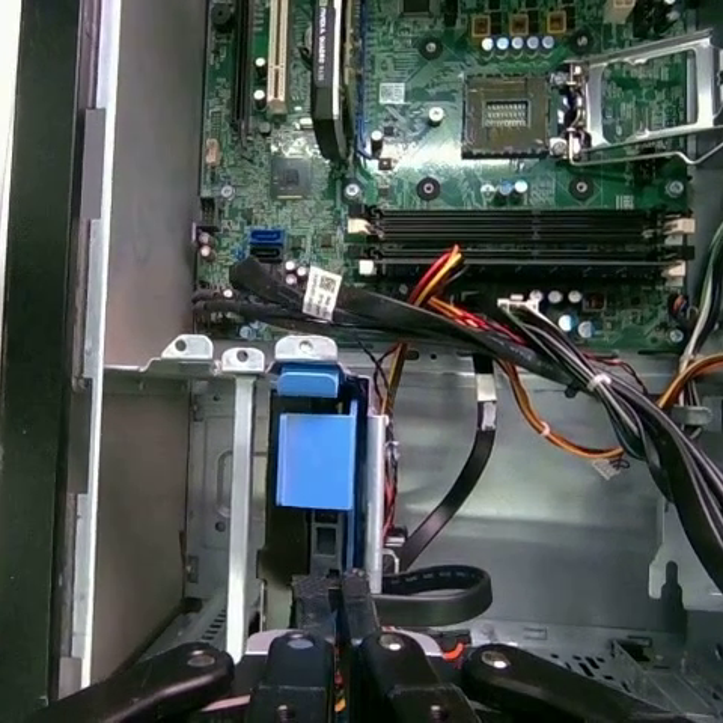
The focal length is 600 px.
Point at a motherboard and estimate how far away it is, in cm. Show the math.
Position in the image: (383, 134)
Opposite edges: (201, 176), (689, 176)
Size in the image = 689 - 201 = 488 px
Physical size ~ 24.4 cm
Distance from the camera = focal length * physical size / size in the image = 600 * 24.4 / 488 = 30.0 cm
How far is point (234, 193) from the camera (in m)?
0.317
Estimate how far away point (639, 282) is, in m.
0.289
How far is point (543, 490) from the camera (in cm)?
30.7
